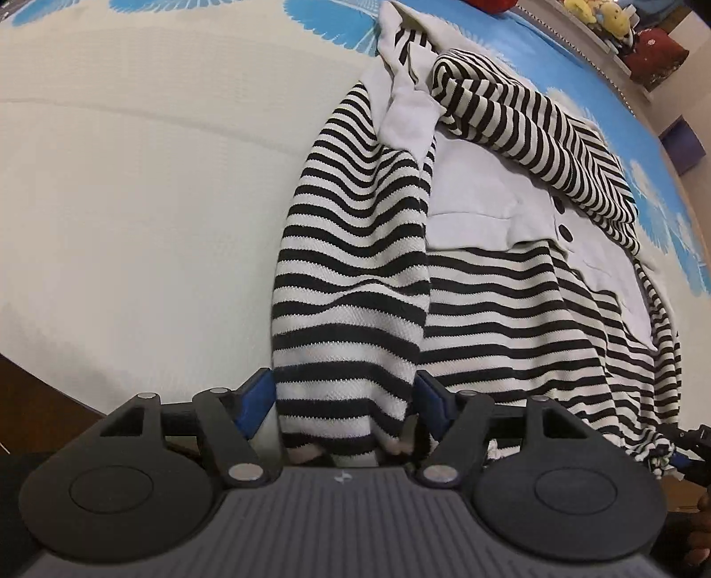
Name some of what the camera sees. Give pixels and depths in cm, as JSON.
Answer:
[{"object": "striped sleeve", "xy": [351, 276], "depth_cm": 18.2}, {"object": "bed", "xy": [133, 187], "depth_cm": 17.5}]

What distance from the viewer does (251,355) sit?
0.17 meters

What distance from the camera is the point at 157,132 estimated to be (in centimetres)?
19.2

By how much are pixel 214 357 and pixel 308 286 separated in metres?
0.06

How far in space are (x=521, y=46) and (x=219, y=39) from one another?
0.70 meters

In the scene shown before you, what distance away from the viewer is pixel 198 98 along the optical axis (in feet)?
0.70

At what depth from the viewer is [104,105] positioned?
18.6 centimetres

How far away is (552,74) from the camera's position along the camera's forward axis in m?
0.52

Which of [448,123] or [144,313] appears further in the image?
[448,123]

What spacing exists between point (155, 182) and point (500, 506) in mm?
233

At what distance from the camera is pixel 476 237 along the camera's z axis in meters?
0.22

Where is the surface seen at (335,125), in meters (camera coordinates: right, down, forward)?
(-0.009, -0.129, 0.224)

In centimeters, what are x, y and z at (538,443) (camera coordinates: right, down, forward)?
(4.6, 3.5, 6.4)

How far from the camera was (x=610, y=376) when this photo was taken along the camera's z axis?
239 millimetres

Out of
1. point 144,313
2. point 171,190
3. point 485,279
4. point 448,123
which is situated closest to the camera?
point 144,313

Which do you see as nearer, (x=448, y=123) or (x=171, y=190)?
(x=171, y=190)

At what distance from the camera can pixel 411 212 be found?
0.19m

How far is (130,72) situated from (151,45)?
54 mm
